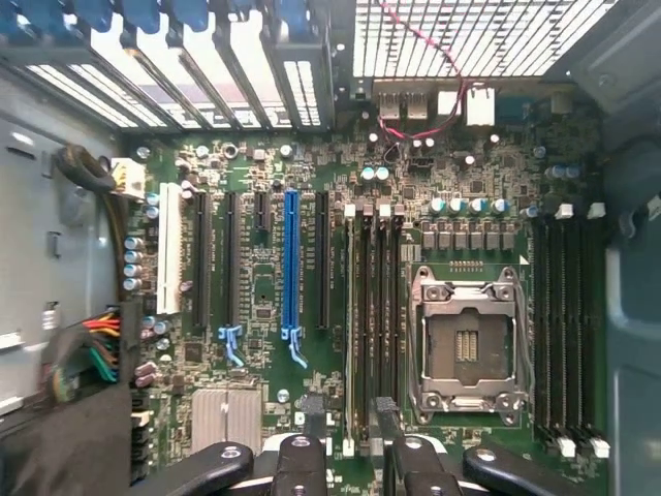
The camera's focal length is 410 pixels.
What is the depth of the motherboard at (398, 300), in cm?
27.6
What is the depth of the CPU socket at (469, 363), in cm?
26.8
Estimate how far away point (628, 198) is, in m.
0.249
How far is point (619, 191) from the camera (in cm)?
25.6
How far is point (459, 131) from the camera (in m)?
0.269
